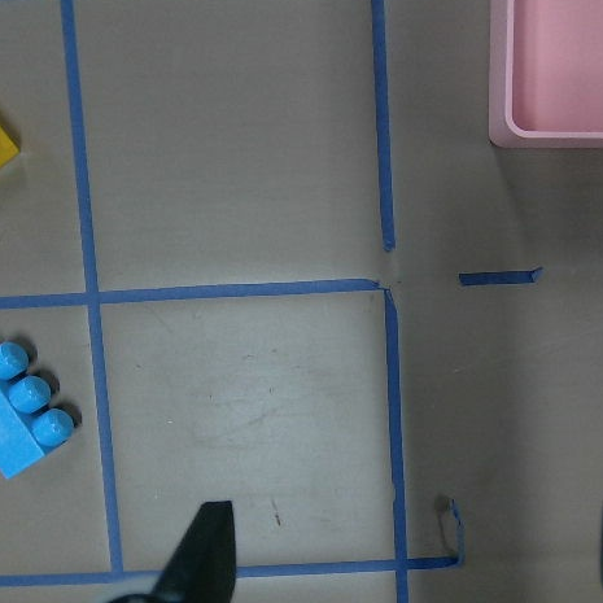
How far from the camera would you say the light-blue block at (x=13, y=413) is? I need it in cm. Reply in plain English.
Around 46.4cm.
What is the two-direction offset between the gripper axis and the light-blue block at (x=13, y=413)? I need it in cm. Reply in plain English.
It's 29.5cm left and 6.8cm down in the gripper's frame.
